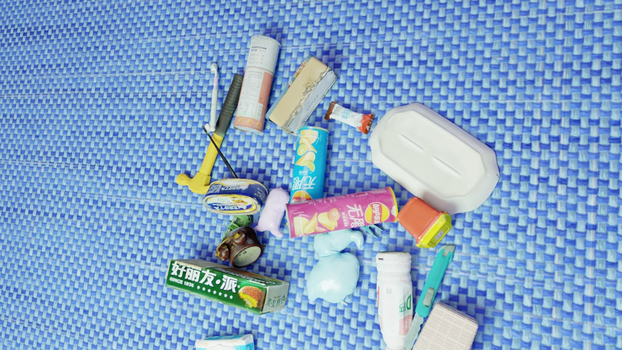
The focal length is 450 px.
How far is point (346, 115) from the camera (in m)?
0.94
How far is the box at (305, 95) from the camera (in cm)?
97.2
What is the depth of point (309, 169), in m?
0.91
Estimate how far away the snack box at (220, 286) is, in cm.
95.0
